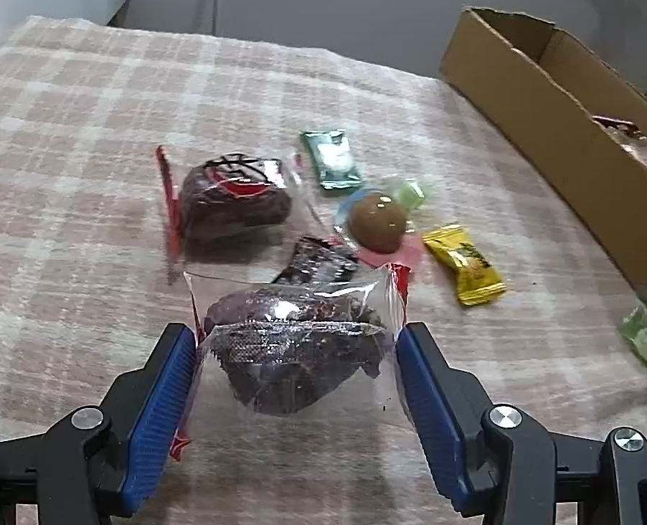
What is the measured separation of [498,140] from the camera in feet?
0.983

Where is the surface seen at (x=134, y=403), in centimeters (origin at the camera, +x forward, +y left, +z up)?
(8.0, 3.7, -2.9)

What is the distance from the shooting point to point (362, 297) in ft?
0.376

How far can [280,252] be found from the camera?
0.624 ft

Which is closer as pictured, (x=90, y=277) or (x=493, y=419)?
(x=493, y=419)

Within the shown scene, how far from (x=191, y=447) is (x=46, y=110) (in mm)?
196

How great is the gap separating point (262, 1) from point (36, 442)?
0.716 meters

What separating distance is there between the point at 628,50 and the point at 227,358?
40.30 inches

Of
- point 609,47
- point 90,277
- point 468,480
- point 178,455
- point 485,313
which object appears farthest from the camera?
point 609,47

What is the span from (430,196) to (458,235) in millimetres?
30

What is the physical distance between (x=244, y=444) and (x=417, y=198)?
0.147 m

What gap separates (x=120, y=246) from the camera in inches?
6.64

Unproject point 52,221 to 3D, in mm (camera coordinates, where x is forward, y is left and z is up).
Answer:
(165, 118, 15)

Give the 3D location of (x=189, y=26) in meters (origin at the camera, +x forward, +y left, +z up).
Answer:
(0.640, 0.224, 0.393)

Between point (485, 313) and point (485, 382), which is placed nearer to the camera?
point (485, 382)

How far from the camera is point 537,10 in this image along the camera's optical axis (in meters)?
0.643

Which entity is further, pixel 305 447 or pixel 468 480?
pixel 305 447

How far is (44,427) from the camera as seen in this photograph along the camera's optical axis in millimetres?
118

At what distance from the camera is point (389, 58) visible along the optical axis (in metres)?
0.719

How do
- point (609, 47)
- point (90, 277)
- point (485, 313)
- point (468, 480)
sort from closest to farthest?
point (468, 480) → point (90, 277) → point (485, 313) → point (609, 47)

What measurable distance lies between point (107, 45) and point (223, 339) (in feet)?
0.832

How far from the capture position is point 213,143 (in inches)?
8.63

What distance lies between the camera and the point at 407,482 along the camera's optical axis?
14.1cm
